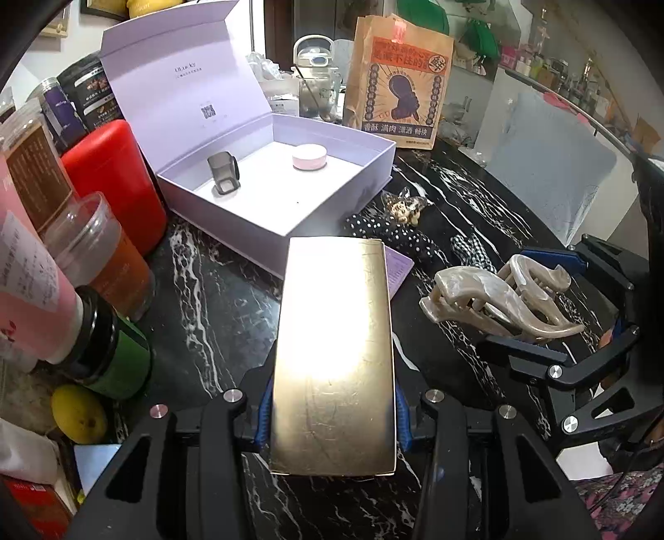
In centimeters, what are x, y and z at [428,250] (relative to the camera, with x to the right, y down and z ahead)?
(9.3, -3.0, 23.0)

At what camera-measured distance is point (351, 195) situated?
248 mm

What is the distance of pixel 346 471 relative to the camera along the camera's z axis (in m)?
0.068

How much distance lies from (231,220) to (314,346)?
16.0 centimetres

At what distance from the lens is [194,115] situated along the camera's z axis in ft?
0.844

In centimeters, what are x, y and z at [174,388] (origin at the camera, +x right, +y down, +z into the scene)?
(-12.7, 8.7, 16.5)

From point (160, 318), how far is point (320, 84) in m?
0.517

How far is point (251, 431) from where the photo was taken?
6.5 centimetres

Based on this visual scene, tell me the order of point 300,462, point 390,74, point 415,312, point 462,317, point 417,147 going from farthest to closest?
point 417,147, point 390,74, point 415,312, point 462,317, point 300,462

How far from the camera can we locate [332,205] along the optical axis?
0.732 ft

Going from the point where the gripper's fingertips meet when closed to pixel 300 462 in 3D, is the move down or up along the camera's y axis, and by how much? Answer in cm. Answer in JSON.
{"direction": "down", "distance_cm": 2.6}

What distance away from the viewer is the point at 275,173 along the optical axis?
0.327 m

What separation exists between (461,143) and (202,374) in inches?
81.48

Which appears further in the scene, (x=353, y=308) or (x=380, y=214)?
(x=380, y=214)

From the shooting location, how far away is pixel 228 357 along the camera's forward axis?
0.186 m

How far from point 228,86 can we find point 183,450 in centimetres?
42.8

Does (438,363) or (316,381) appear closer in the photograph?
(316,381)

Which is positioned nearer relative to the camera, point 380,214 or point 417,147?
point 380,214

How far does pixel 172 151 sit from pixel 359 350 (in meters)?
0.330

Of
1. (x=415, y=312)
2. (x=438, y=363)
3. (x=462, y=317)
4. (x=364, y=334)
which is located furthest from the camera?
(x=415, y=312)

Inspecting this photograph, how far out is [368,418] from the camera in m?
0.078

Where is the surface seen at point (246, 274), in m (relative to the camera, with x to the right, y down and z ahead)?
(-0.080, -0.006, 0.232)

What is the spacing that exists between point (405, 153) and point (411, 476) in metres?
0.447

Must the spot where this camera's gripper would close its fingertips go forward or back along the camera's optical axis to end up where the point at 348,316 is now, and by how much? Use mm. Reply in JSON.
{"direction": "back", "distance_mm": 33}

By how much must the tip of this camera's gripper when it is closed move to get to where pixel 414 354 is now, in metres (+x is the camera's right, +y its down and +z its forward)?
(0.067, 0.025, 0.062)

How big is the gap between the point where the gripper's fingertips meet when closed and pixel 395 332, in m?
0.091

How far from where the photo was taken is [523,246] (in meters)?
0.274
